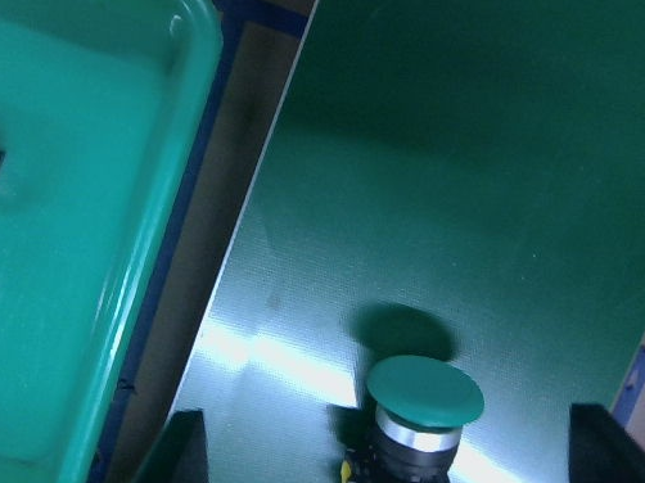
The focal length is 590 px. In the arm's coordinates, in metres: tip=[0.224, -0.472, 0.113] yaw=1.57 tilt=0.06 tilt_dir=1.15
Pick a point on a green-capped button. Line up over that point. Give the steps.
Green-capped button: pixel (423, 391)
Going straight down, the gripper lands at: (367, 356)
Error right in the image: about 0.017 m
Error up in the image: about -0.007 m
Image right, in the arm's axes = (cos(yaw), sin(yaw)) = (cos(1.57), sin(1.57)) = (0.001, 1.000)
Image up, in the arm's axes = (-sin(yaw), cos(yaw)) = (-1.000, 0.001)
Move = error right * image right + error up * image up = 0.017 * (0.001, 1.000) + (-0.007) * (-1.000, 0.001) = (0.007, 0.017) m
New position = tip + move = (0.224, -0.472) + (0.007, 0.017) = (0.231, -0.455) m
Distance to move = sqrt(0.007^2 + 0.017^2) = 0.018 m
Lined up before moving (within 0.02 m)? 0.018 < 0.02, so yes
